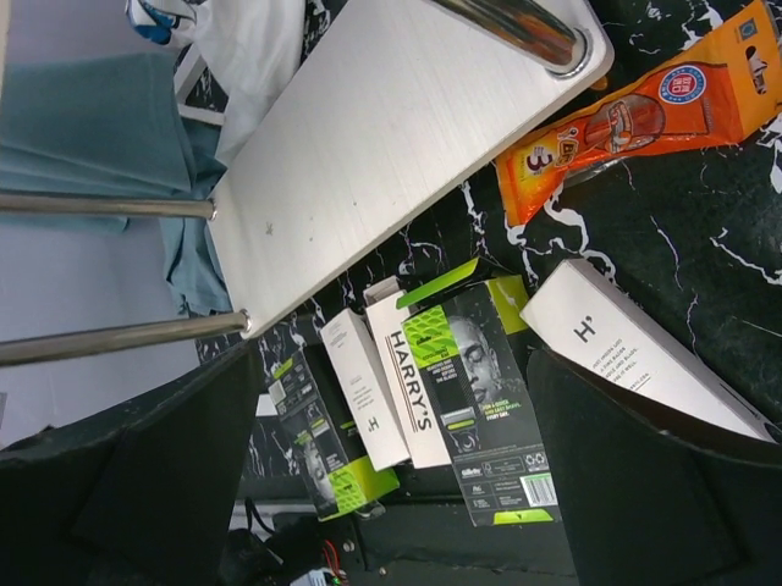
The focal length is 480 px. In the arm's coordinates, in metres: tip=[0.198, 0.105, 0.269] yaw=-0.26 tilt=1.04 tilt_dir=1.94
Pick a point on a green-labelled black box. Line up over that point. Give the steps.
Green-labelled black box: pixel (471, 341)
Spot straight below the gripper: (654, 298)
Gap right in the picture ≈ -0.115 m
Gap up in the picture ≈ -0.037 m
Picture right, in the arm's axes = (cos(yaw), sin(yaw)) = (cos(-0.26), sin(-0.26)) = (0.966, -0.257)
Picture up, in the arm's axes = (-sin(yaw), cos(yaw)) = (0.257, 0.966)
Move = gap right · picture right + gap up · picture up = -0.115 · (0.966, -0.257) + (-0.037) · (0.257, 0.966) = (-0.121, -0.006) m
Target = tip + move = (0.198, 0.105) + (-0.121, -0.006) = (0.077, 0.099) m
Length of the move = √((-0.121)² + (-0.006)²) = 0.121 m
Already lined up (within 0.02 m)? 0.121 ≥ 0.02, so no
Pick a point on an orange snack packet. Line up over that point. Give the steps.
Orange snack packet: pixel (710, 97)
Spot straight below the gripper: (654, 298)
Gap right in the picture ≈ 0.034 m
Gap up in the picture ≈ 0.122 m
Picture right, in the arm's axes = (cos(yaw), sin(yaw)) = (cos(-0.26), sin(-0.26)) = (0.966, -0.257)
Picture up, in the arm's axes = (-sin(yaw), cos(yaw)) = (0.257, 0.966)
Move = gap right · picture right + gap up · picture up = 0.034 · (0.966, -0.257) + 0.122 · (0.257, 0.966) = (0.064, 0.109) m
Target = tip + move = (0.198, 0.105) + (0.064, 0.109) = (0.262, 0.214) m
Length of the move = √(0.064² + 0.109²) = 0.126 m
Already lined up (within 0.02 m)? 0.126 ≥ 0.02, so no
